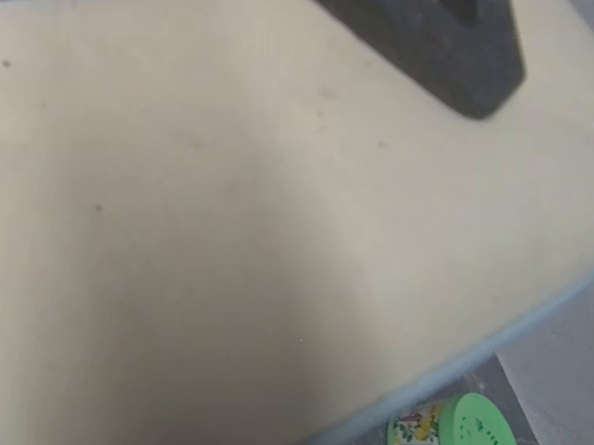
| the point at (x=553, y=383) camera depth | 21.4 inches. |
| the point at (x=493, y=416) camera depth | 16.2 inches. |
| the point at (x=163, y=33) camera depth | 3.4 inches. |
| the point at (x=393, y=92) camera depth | 4.1 inches. |
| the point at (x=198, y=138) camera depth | 3.2 inches. |
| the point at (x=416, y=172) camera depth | 4.0 inches. |
